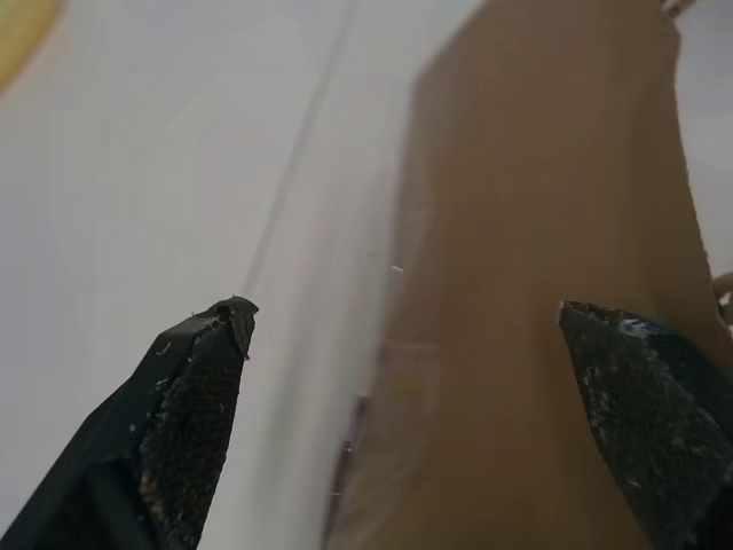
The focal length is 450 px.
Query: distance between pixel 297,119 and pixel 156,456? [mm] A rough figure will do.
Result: About 248 mm.
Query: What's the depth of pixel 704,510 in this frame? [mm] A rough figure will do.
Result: I'd estimate 61 mm.
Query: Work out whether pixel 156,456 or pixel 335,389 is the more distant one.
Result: Pixel 335,389 is the more distant one.
